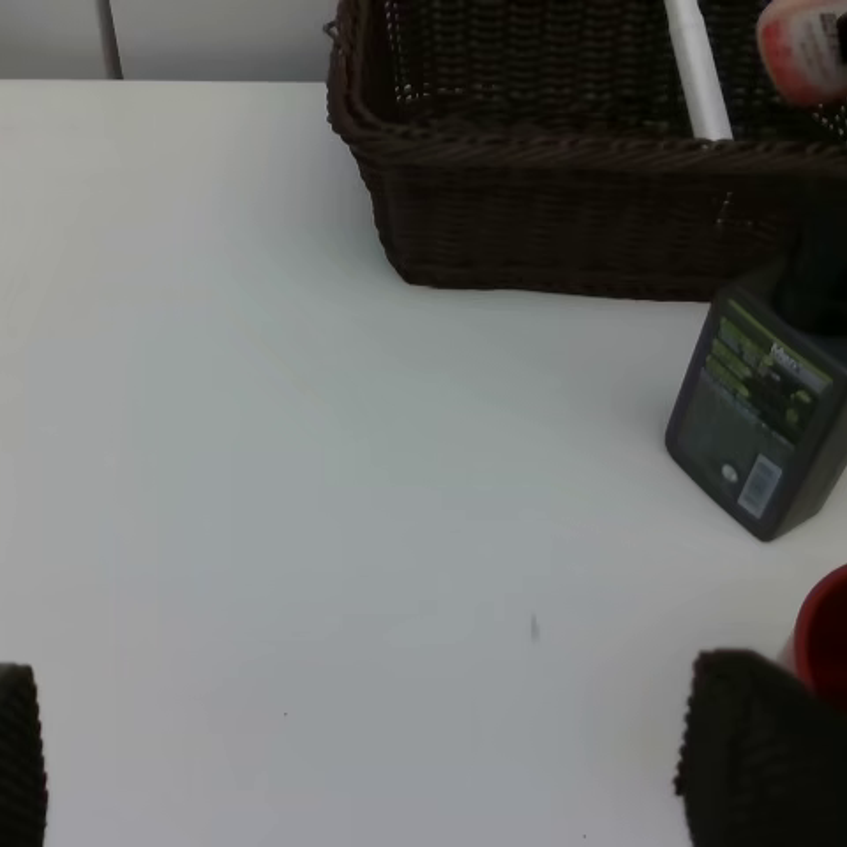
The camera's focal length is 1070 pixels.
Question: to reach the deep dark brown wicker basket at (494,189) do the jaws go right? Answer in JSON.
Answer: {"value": true}

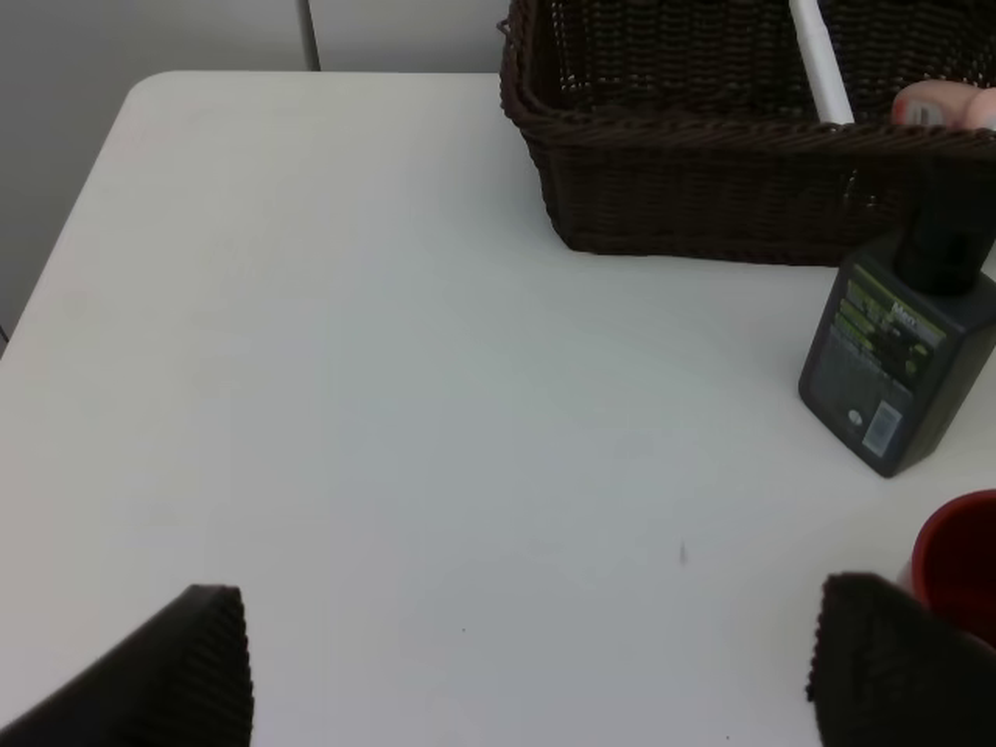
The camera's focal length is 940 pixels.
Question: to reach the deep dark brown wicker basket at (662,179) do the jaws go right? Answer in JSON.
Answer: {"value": true}

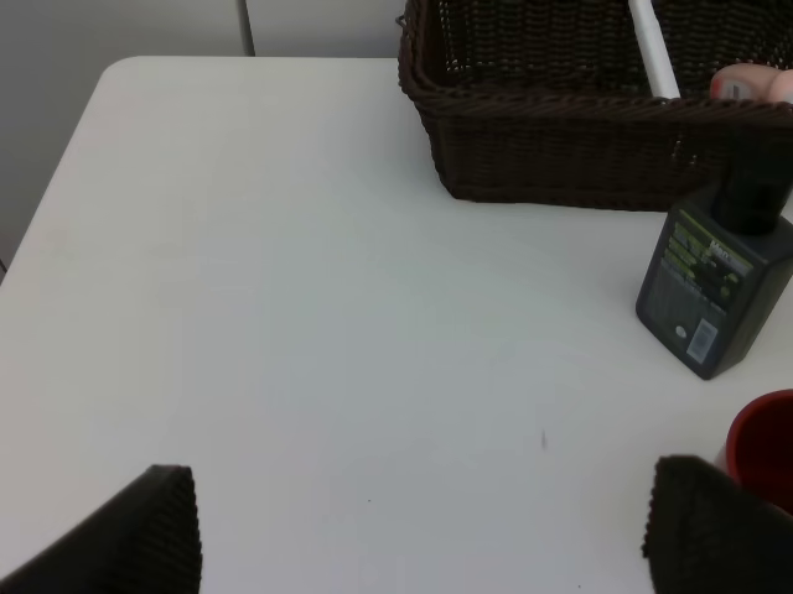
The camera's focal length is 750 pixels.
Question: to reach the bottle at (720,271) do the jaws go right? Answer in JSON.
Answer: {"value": true}

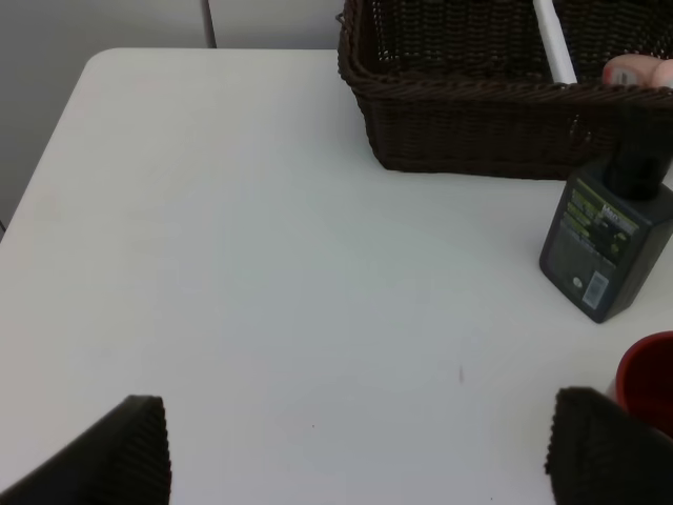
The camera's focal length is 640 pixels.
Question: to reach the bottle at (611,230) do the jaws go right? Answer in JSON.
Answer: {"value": true}

